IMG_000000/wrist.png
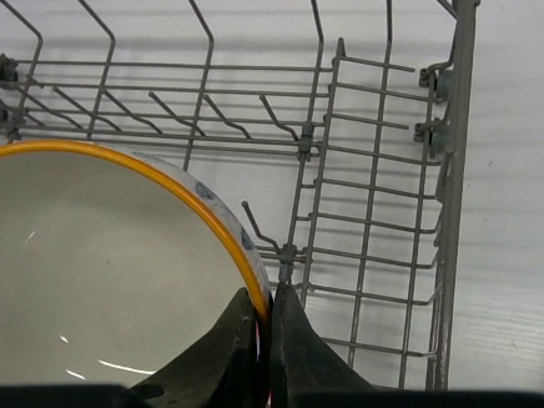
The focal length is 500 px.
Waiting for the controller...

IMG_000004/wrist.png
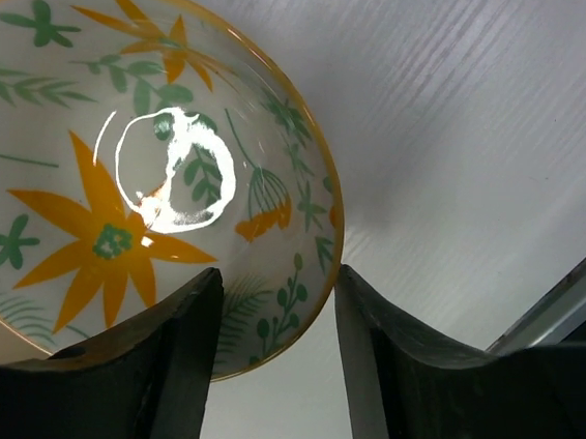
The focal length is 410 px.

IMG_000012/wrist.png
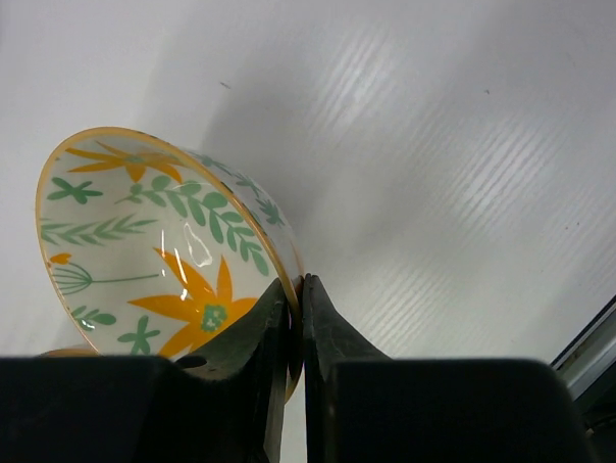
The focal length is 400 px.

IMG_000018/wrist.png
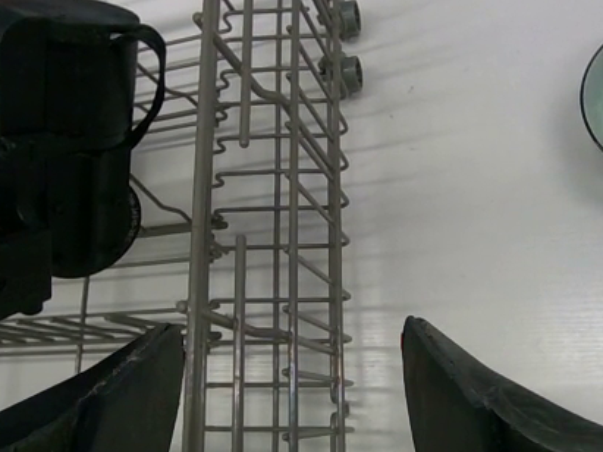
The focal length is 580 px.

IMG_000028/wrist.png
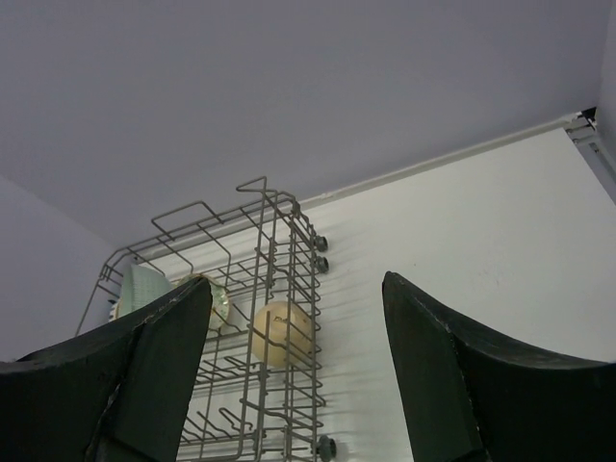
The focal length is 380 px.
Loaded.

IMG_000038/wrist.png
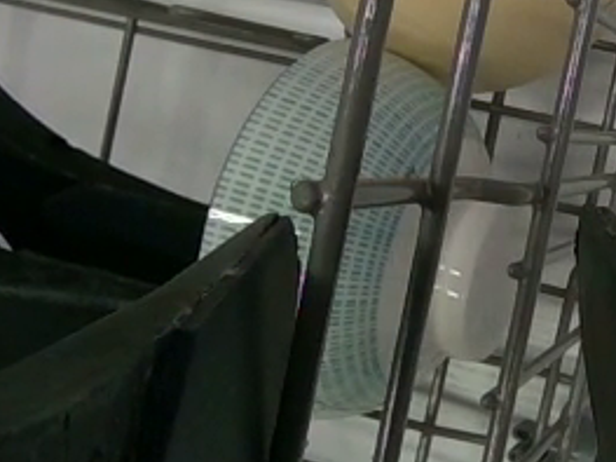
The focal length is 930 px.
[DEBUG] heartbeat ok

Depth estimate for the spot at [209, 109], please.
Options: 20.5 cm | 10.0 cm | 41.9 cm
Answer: 41.9 cm
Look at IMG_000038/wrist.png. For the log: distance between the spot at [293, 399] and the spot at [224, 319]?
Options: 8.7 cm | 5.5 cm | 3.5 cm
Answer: 3.5 cm
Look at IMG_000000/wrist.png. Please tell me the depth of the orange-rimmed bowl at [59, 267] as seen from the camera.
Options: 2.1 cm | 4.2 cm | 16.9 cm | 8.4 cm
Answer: 16.9 cm
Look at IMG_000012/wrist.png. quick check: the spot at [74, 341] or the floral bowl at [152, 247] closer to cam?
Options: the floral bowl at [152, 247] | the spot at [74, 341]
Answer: the floral bowl at [152, 247]
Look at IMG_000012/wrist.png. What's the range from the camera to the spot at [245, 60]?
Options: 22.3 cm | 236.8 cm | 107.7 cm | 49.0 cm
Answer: 22.3 cm
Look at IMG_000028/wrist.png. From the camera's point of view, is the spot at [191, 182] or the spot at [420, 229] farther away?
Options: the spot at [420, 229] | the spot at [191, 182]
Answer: the spot at [191, 182]
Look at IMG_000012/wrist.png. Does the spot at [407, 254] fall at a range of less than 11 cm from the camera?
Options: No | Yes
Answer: No
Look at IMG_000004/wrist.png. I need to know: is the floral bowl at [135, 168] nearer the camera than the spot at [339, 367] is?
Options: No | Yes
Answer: Yes
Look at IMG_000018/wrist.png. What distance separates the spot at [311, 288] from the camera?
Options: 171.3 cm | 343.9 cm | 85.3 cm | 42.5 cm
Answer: 42.5 cm
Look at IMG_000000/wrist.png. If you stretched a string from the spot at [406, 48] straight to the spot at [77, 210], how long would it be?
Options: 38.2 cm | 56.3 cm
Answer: 38.2 cm
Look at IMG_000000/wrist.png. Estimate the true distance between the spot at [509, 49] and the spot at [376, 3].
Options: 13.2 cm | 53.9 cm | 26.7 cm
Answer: 13.2 cm
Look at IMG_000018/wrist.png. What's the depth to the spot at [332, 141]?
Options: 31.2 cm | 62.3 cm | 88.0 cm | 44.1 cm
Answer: 44.1 cm
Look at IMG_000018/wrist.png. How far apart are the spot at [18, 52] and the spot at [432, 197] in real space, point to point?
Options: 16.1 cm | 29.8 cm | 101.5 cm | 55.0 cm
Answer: 29.8 cm
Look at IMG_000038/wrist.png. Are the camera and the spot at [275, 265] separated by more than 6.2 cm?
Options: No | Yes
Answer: Yes
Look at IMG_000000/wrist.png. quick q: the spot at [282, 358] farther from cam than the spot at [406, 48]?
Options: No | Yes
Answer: No
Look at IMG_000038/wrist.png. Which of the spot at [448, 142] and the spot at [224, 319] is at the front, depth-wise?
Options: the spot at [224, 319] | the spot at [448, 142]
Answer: the spot at [224, 319]
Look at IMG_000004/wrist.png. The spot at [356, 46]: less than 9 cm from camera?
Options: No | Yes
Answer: No
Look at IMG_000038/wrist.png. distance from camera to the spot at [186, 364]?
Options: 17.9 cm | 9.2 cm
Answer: 9.2 cm
